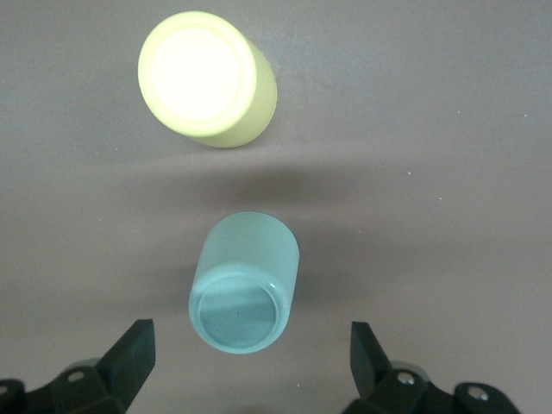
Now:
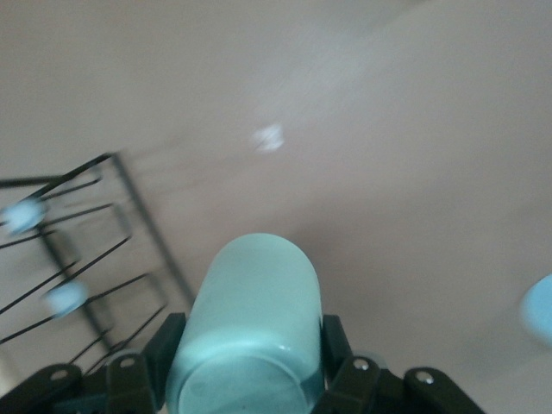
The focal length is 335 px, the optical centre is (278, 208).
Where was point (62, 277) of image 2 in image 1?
out of view
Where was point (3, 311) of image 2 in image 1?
out of view
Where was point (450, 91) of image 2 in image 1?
[190, 271]
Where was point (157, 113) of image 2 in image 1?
out of view
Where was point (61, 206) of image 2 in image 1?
out of view
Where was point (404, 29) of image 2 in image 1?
[155, 181]
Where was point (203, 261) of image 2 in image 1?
out of view
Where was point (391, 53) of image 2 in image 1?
[131, 201]
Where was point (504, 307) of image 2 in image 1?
out of view
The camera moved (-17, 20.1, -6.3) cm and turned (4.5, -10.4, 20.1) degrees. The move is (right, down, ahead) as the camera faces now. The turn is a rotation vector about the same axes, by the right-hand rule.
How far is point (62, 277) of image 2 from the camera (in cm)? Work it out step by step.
Match in image 1: out of view, so can't triangulate
Estimated depth ≈ 41.4 cm
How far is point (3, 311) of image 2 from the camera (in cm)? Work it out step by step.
Match in image 1: out of view, so can't triangulate
Estimated depth ≈ 43.0 cm
